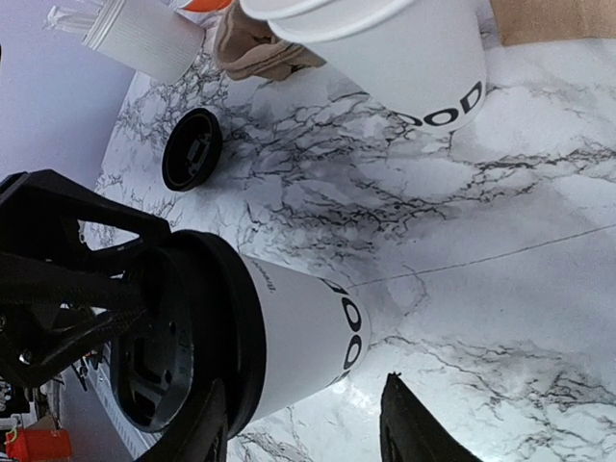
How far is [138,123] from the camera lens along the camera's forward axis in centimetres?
50.8

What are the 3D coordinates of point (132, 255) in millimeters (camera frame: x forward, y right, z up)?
(147, -81, -13)

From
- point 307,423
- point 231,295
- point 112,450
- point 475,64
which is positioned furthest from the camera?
point 112,450

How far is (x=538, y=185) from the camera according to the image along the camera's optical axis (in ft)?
0.46

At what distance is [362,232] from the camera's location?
0.665 ft

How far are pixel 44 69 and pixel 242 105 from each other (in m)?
0.56

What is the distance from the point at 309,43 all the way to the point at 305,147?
139 millimetres

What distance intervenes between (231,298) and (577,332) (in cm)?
15.7

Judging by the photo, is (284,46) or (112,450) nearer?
(284,46)

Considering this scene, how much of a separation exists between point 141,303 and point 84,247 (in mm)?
81

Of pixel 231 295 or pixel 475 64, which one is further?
pixel 475 64

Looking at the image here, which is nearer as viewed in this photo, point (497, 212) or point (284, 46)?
point (497, 212)

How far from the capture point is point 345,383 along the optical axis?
0.616ft

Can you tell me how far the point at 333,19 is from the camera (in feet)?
0.30

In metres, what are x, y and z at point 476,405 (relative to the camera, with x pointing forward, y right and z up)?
(0.138, 0.091, -0.091)

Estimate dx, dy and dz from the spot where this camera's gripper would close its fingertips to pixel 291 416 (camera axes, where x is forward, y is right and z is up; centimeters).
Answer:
(11.3, -0.7, -7.9)

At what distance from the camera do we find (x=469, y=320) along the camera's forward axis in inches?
5.96

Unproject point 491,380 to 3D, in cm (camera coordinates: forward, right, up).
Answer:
(13.6, 9.7, -7.7)

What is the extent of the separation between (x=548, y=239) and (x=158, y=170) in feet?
1.37

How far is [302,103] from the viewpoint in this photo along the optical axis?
0.845 feet

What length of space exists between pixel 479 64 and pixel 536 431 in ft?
0.61

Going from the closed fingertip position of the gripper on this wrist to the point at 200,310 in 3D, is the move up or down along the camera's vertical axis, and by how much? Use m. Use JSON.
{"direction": "up", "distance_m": 0.026}

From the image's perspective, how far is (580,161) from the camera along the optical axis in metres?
0.13

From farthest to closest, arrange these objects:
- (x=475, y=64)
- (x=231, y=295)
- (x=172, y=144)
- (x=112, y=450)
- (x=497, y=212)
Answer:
1. (x=112, y=450)
2. (x=172, y=144)
3. (x=497, y=212)
4. (x=475, y=64)
5. (x=231, y=295)

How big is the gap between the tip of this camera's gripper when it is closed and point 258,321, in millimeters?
28

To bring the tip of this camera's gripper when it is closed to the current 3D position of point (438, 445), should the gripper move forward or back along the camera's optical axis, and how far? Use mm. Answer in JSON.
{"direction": "back", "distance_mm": 37}

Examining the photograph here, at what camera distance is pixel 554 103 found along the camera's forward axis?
137 mm
